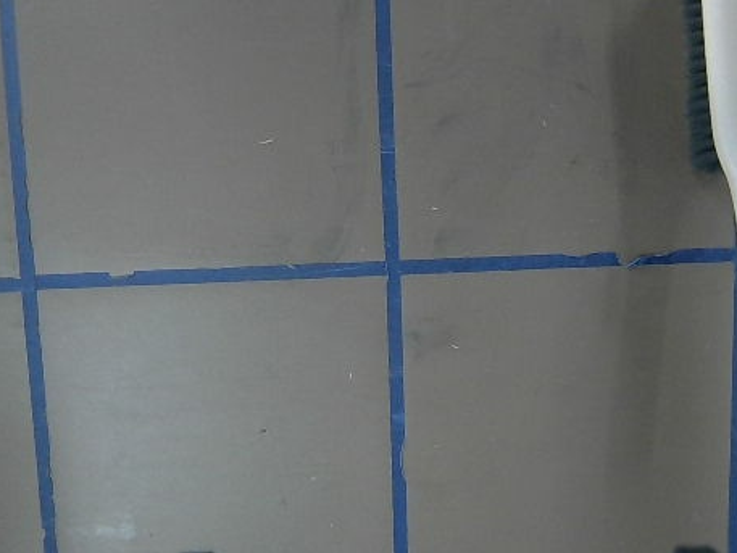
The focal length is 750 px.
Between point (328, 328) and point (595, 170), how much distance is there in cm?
20.8

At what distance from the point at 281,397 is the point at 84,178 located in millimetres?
195

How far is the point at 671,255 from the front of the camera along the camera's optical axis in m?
0.504

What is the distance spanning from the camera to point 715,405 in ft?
1.683

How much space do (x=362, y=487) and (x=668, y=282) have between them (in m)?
0.253

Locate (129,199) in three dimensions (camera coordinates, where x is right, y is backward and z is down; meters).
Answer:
(-0.158, -0.501, -0.051)

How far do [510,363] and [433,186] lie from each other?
132mm

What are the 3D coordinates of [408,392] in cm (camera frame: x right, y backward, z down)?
(2.8, -51.2, 8.0)

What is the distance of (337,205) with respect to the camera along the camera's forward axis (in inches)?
19.72

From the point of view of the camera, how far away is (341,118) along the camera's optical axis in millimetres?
496

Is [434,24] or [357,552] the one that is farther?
[357,552]

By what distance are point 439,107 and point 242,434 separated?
0.846ft

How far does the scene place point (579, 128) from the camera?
1.628 ft

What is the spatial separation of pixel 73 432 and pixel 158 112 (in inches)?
8.87

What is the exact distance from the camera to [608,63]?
493 mm

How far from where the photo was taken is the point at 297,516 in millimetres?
520

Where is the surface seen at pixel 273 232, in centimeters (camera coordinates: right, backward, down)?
(-6.3, -50.2, -2.9)

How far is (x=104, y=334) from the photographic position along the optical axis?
0.508 metres

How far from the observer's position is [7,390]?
1.678 feet
